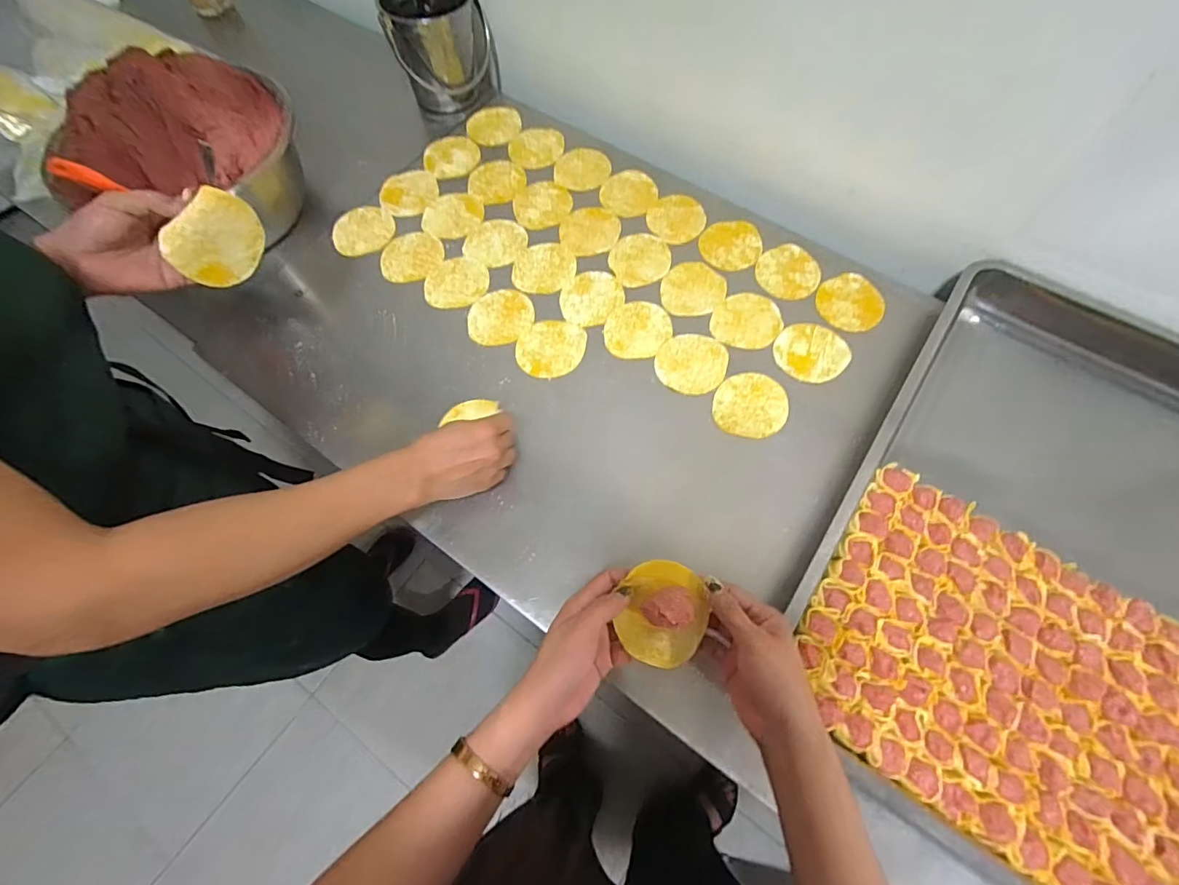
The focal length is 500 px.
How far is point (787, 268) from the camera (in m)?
0.664
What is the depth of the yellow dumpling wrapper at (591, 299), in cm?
65.8
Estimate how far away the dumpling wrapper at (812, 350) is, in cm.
61.8
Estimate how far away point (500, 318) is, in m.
0.644
